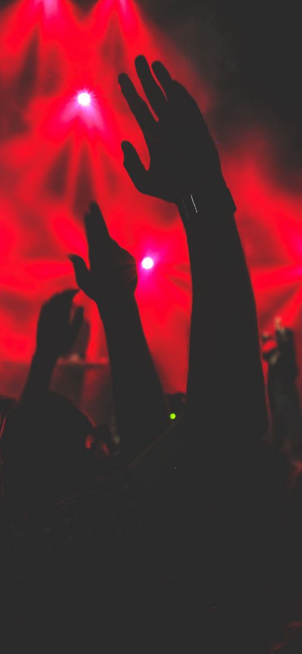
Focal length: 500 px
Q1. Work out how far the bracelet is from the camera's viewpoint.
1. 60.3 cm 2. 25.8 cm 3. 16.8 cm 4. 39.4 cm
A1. 1.

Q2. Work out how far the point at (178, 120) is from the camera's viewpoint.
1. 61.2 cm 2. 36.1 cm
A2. 1.

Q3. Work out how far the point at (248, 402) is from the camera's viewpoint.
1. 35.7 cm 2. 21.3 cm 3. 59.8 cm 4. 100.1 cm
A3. 3.

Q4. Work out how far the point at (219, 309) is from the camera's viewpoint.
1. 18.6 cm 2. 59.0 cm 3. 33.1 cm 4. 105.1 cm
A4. 2.

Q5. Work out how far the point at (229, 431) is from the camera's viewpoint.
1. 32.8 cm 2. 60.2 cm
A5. 2.

